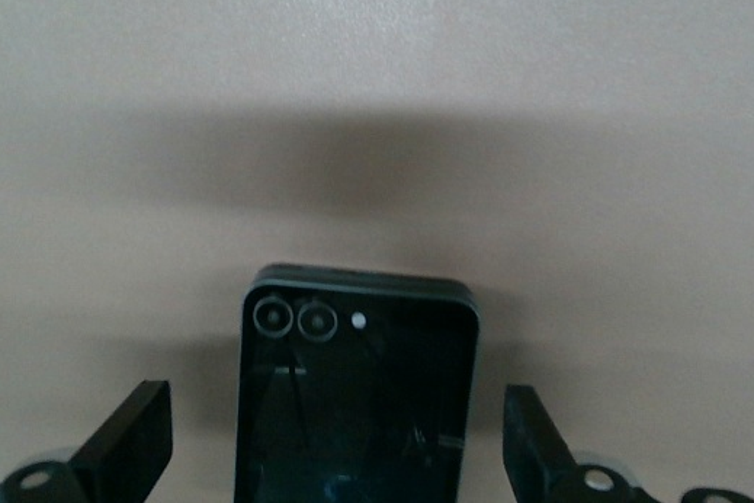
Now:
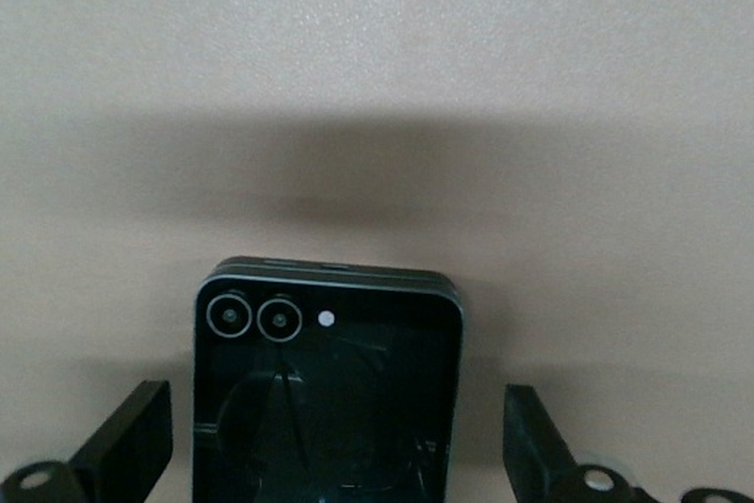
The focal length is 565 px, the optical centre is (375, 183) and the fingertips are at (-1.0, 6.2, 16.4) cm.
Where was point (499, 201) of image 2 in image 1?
[512, 194]
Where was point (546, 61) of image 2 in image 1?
[561, 63]
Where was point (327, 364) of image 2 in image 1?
[358, 360]
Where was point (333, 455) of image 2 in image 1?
[358, 447]
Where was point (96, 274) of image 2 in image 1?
[133, 259]
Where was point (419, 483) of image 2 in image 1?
[436, 475]
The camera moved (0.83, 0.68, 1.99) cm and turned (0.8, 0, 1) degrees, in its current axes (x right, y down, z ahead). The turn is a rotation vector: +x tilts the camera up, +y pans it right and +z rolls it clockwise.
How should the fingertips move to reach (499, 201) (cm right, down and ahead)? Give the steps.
In image 1: (512, 194)
Lens distortion: small
Corrected for the turn = (512, 194) rotated by (-0.8, 0, -1) degrees = (512, 200)
Parallax in x = 512 - 499 = 13 px
Pixels from centre = 512 - 375 = 137 px
Depth = (focal length * move right - pixels from centre * move ahead) / parallax = (565 * 0.83 - 137 * 1.99) / 13 = (468.95 - 272.63) / 13 = 196.32 / 13 = 15.1 cm
Right of the camera = (x - centre x) * depth / focal length = (499 - 375) * 15.1 / 565 = 3.3 cm
Down from the camera = (y - centre y) * depth / focal length = (201 - 183) * 15.1 / 565 = 0.5 cm
Offset = (right, down, depth) - fingertips = (3.3, 0.5, 15.1) - (-1.0, 6.2, 16.4) = (4.3, -5.7, -1.3) cm
Between the fingers? no
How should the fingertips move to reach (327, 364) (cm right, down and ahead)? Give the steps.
In image 1: (358, 360)
Lens distortion: small
Corrected for the turn = (358, 360) rotated by (-0.8, 0, -1) degrees = (361, 369)
Parallax in x = 361 - 327 = 34 px
Pixels from centre = 361 - 375 = -14 px
Depth = (focal length * move right - pixels from centre * move ahead) / parallax = (565 * 0.83 - (-14) * 1.99) / 34 = (468.95 - (-27.86)) / 34 = 496.81 / 34 = 14.6 cm
Right of the camera = (x - centre x) * depth / focal length = (327 - 375) * 14.6 / 565 = -1.2 cm
Down from the camera = (y - centre y) * depth / focal length = (364 - 183) * 14.6 / 565 = 4.7 cm
Offset = (right, down, depth) - fingertips = (-1.2, 4.7, 14.6) - (-1.0, 6.2, 16.4) = (-0.2, -1.5, -1.8) cm
Between the fingers? maybe
